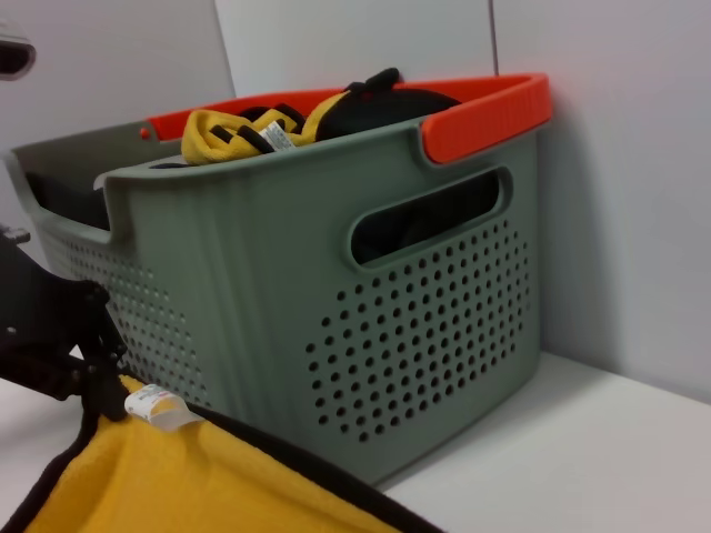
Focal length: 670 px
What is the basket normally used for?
It is normally used for holding and carrying things such as laundry or cloths.
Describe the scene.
A grey-green plastic basket with red-orange handles stands on a white surface against pale walls, with yellow and black fabric inside it. In the foreground, a black gripper at the left holds a yellow cloth with black edging and a white tag.
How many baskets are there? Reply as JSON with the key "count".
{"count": 1}
Now find how far the surface at <303, 93> is from the storage box near <279, 268>. I need it in centimeters.
32.4 cm
The storage box near <279, 268> vs the surface at <303, 93>: is the first one nearer the camera?
yep
